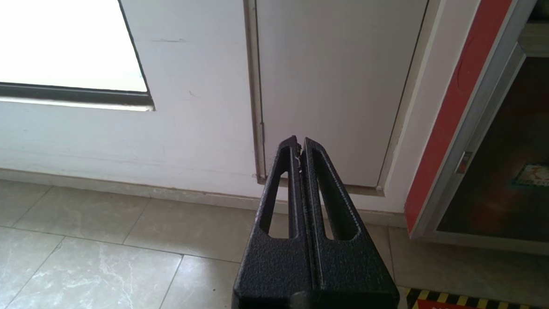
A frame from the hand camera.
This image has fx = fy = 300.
Question: The spot at <186, 162> to the tiled floor at <90, 250>, how far?
Answer: 0.59 m

Question: distance camera the tiled floor at <90, 250>
Answer: 1.39 m

Question: what's the real distance the spot at <203, 64> to the spot at <435, 84>
Answer: 0.78 m

Question: Which is more close to camera, the spot at <431, 107> or the spot at <92, 229>?
Answer: the spot at <431, 107>

